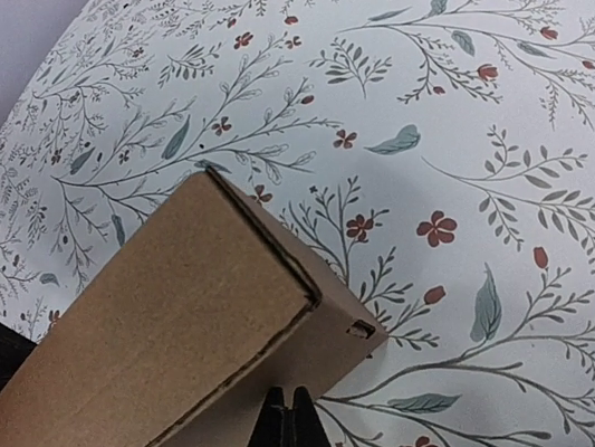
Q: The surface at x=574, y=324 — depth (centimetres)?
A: 12 cm
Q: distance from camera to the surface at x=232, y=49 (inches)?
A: 10 in
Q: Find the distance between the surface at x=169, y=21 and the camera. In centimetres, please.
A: 32 cm
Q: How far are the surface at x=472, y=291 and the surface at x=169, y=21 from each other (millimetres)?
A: 342 mm
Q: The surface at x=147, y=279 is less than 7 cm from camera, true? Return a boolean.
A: false
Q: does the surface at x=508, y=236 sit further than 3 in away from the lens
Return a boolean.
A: true
